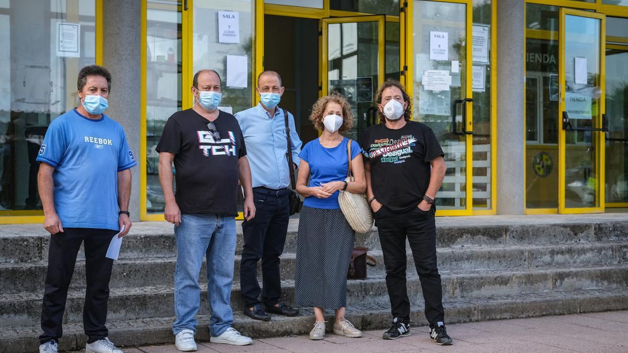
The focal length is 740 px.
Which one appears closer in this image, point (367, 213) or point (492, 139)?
point (367, 213)

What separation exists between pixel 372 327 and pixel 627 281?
3.17 m

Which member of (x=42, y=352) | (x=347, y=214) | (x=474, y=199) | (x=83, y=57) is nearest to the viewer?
(x=42, y=352)

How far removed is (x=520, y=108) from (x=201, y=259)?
5.73 meters

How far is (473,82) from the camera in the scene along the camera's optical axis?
9484mm

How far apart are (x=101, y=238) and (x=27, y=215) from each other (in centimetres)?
322

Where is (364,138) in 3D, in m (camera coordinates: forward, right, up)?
(5.77, 0.39, 0.30)

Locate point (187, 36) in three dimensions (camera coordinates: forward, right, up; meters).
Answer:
(7.96, -1.37, 1.51)

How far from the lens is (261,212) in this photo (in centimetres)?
562

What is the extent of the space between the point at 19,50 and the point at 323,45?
13.2 feet

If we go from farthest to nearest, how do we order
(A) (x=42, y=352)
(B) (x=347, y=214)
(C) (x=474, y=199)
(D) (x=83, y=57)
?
(C) (x=474, y=199) > (D) (x=83, y=57) > (B) (x=347, y=214) > (A) (x=42, y=352)

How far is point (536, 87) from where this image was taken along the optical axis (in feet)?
33.1

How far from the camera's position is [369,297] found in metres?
6.39

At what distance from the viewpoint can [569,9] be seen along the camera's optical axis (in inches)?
385

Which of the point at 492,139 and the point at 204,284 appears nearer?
the point at 204,284

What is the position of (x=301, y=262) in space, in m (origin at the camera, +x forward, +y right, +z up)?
(5.70, -0.10, -0.66)

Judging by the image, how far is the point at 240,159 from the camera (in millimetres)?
5441

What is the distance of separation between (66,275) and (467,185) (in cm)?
593

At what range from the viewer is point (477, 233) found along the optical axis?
760 centimetres

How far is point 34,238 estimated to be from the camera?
230 inches

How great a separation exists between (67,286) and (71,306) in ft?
2.72

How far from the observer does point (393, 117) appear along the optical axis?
5570 millimetres

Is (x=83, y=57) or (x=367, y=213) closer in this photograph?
(x=367, y=213)
